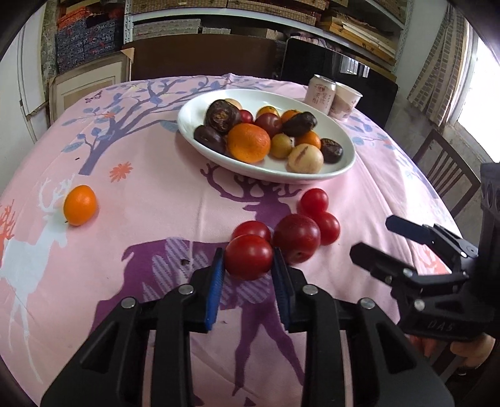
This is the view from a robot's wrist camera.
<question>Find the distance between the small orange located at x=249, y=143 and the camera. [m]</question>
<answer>Roughly 0.186 m.</answer>
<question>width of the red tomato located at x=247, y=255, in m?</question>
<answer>I'd put it at 0.029 m.</answer>
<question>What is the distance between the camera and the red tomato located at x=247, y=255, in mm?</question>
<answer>That's 108 mm.</answer>
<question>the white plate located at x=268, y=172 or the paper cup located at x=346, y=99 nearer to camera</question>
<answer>Looks like the white plate.</answer>
